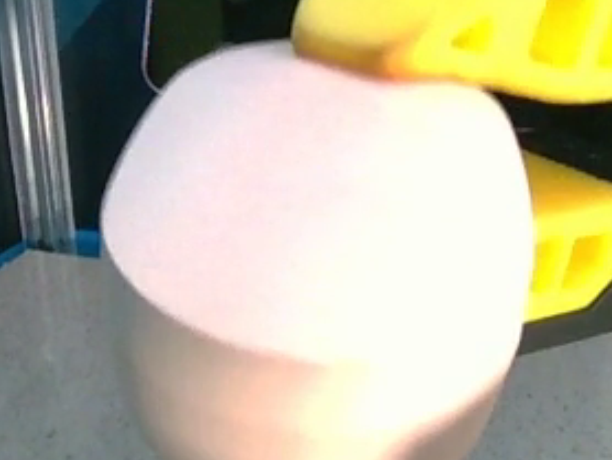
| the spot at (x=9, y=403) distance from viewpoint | 54.4 cm |
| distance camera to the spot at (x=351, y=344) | 6.7 cm |
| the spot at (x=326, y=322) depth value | 6.8 cm |
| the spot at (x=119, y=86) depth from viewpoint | 77.5 cm |
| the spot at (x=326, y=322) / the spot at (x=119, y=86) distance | 74.1 cm |
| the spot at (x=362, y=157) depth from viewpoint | 8.1 cm |
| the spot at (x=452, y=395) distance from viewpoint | 7.3 cm |
